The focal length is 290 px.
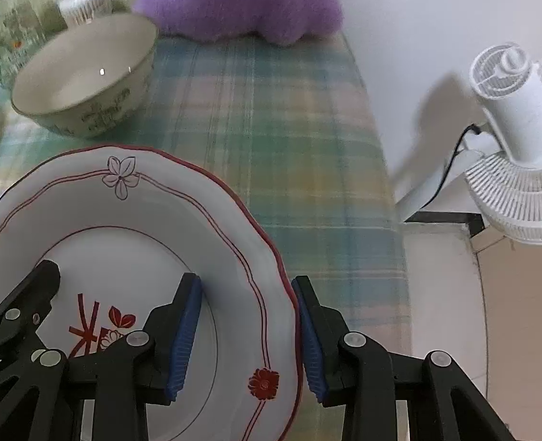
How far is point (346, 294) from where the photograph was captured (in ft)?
0.576

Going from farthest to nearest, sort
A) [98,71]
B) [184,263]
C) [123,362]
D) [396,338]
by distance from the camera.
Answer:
[98,71] → [396,338] → [184,263] → [123,362]

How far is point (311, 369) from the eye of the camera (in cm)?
8.2

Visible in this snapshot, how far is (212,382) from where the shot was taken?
11.2cm

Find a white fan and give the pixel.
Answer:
(537,149)

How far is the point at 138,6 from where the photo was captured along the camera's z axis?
230mm

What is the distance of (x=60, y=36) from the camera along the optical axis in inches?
6.62

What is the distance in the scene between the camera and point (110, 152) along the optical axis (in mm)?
115

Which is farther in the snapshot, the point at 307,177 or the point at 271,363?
the point at 307,177

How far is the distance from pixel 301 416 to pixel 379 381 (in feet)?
0.359

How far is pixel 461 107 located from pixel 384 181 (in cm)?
43.4

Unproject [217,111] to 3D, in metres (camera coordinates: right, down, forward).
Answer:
(-0.043, -0.089, 0.224)

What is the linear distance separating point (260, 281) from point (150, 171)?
0.064 meters

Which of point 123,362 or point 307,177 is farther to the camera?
point 307,177

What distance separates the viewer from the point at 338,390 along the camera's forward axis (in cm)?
6.7

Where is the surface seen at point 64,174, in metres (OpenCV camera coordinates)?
(-0.098, -0.021, 0.113)

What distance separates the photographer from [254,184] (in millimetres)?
200
